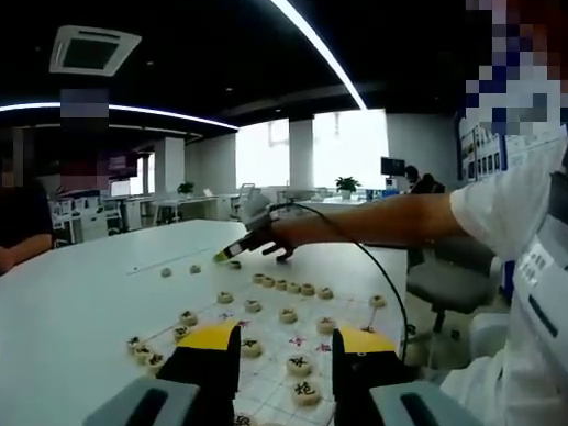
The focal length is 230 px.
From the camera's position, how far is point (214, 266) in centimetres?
54.8

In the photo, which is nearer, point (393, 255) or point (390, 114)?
point (393, 255)

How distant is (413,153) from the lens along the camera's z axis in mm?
3889

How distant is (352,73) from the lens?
10.243 feet

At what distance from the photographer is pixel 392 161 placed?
3.957 meters

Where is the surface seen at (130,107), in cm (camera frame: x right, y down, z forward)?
(-280.7, -198.8, 324.3)

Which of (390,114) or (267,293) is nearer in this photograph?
(267,293)

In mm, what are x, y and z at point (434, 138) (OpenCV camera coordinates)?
(2921, -1460, 3644)

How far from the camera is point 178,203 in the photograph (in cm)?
375.6

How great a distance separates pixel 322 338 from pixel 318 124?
5078mm

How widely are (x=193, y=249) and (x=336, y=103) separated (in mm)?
4654

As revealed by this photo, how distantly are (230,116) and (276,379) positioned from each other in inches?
232.21

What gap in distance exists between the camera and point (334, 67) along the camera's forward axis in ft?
8.565

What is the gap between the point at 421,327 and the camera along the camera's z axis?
1211mm

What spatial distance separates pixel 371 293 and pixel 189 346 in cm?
37.5

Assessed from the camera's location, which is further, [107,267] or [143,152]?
[143,152]

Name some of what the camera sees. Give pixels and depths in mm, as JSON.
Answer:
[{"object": "chessboard", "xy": [274, 373], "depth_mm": 202}]

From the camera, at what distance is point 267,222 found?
0.511 meters
